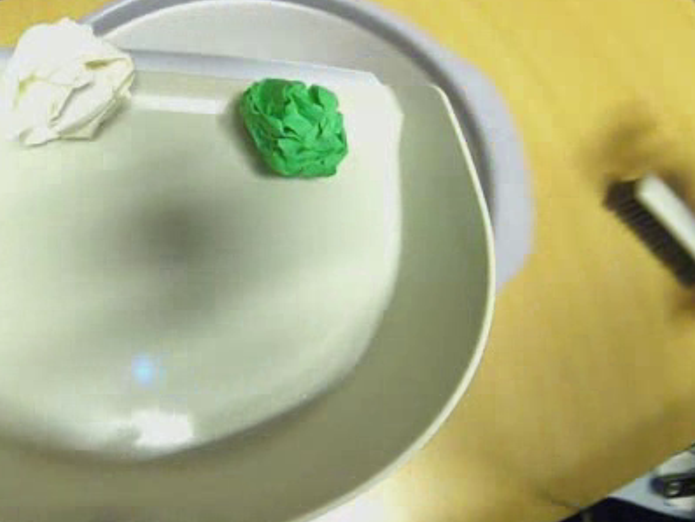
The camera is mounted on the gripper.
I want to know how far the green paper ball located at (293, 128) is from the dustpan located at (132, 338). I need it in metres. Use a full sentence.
The real-world distance between the green paper ball located at (293, 128) and the dustpan located at (132, 338) is approximately 0.082 metres.
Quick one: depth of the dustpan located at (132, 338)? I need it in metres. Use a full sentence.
From the viewpoint of this photo, the dustpan located at (132, 338) is 0.144 metres away.
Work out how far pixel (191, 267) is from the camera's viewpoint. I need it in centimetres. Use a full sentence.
Relative to the camera, pixel (191, 267) sits at a depth of 15.6 centimetres.
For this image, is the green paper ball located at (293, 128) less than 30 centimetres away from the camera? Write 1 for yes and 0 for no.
1
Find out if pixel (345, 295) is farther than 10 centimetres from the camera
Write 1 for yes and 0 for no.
1
